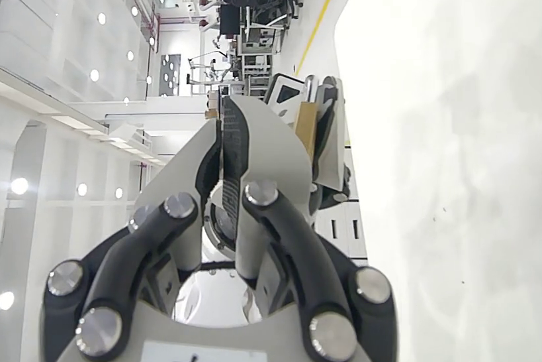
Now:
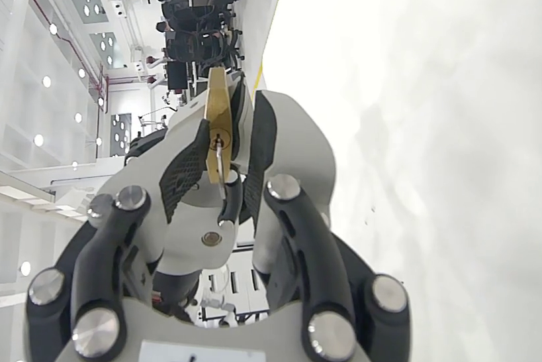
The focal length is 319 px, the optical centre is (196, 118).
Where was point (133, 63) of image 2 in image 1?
[185, 3]
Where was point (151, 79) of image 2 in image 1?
[202, 21]
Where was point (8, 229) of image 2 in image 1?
[65, 156]
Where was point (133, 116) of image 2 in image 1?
[182, 57]
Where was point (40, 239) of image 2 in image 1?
[95, 165]
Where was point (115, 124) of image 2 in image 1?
[165, 64]
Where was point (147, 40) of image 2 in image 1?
out of view
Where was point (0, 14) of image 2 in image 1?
out of view
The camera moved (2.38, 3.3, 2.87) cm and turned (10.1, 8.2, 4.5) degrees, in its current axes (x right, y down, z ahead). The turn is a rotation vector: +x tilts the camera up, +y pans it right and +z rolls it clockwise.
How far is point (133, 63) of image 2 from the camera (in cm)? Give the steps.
In image 1: (185, 3)
Lens distortion: small
Without the rotation = (185, 3) rotated by (-10.1, -8.2, -4.5) degrees = (134, 65)
Shift in y = 65 - 63 = 2 px, too small to triangulate
Depth ≈ 726.1 cm
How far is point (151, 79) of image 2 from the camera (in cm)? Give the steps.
In image 1: (202, 21)
Lens distortion: small
Without the rotation = (202, 21) rotated by (-10.1, -8.2, -4.5) degrees = (151, 81)
Shift in y = 81 - 79 = 2 px, too small to triangulate
Depth ≈ 709.6 cm
